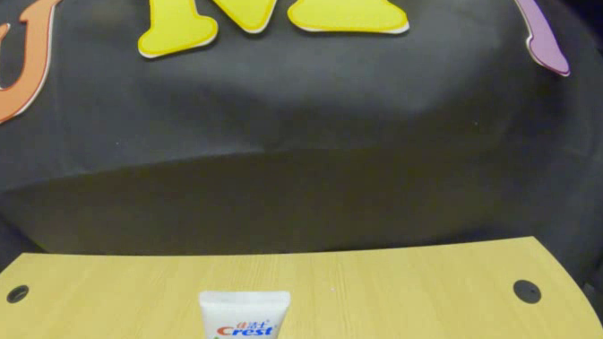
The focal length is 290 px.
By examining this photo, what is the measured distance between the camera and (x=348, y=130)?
362 millimetres

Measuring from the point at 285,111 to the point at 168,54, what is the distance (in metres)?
0.184

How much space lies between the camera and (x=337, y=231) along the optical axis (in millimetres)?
429

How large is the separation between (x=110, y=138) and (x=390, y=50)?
16.13 inches

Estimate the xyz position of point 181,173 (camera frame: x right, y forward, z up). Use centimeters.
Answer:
(-16.7, 38.1, -0.2)

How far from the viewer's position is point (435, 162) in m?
0.381

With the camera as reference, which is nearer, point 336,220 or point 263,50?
point 263,50

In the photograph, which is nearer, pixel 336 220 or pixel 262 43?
pixel 262 43

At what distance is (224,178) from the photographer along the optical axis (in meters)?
0.386

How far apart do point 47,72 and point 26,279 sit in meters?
0.463

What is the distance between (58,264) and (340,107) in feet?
1.982

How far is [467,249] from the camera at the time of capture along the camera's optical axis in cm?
43.9

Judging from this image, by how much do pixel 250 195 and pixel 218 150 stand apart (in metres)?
0.085

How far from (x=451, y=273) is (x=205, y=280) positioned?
1.255 feet

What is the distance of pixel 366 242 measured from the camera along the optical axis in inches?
17.38

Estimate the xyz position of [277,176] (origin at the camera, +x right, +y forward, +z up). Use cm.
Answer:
(-3.2, 38.8, -1.0)

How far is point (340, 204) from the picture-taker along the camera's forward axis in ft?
1.342

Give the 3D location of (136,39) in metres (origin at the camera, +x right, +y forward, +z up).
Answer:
(-0.213, 0.329, 0.233)

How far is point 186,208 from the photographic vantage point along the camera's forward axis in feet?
1.329

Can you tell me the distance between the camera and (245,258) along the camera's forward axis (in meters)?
0.431
